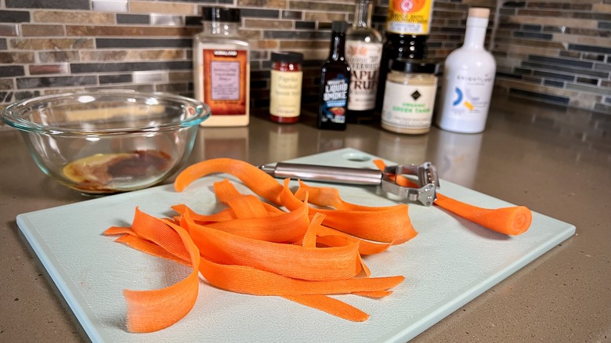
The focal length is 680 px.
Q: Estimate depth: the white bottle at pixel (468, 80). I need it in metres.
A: 1.21 meters
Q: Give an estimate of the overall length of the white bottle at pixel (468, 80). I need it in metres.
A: 0.23 meters
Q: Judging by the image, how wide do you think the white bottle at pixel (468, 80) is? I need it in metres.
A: 0.09 meters
